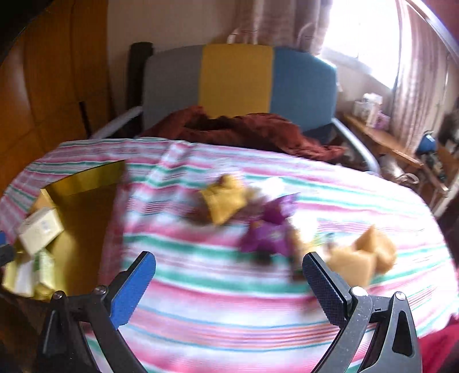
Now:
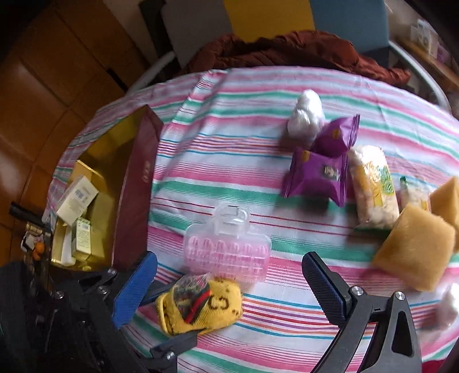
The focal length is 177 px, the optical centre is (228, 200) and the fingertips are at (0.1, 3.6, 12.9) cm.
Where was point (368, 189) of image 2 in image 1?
[302, 245]
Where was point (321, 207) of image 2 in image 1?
[268, 259]
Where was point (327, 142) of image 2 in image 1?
[272, 214]
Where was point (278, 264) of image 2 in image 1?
[240, 300]
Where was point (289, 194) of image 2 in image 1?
[246, 250]
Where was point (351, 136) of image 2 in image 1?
[290, 209]
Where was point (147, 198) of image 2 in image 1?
[119, 247]
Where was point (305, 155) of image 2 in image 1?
[258, 223]
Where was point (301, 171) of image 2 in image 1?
[255, 234]
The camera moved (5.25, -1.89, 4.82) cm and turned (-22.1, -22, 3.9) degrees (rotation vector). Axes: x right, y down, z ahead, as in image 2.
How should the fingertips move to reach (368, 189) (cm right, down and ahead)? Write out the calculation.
Match in image 1: (302, 245)
Lens distortion: too large to triangulate
Estimated depth ≈ 13.1 cm
Right of the camera ≈ 13.5 cm
Down from the camera ≈ -1.1 cm
From the fingertips = (right, down, depth) − fingertips = (13.5, -1.1, 13.1) − (0.1, 3.6, 12.9) = (13.4, -4.7, 0.2) cm
Is that point where the fingertips would close? no
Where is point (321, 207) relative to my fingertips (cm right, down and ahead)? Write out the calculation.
Match in image 1: (268, 259)
Lens distortion: too large to triangulate
Estimated depth ≈ 15.8 cm
Right of the camera ≈ 9.1 cm
Down from the camera ≈ 0.6 cm
From the fingertips = (right, down, depth) − fingertips = (9.1, 0.6, 15.8) − (0.1, 3.6, 12.9) = (9.0, -3.0, 2.9) cm
Is that point where the fingertips would close? no
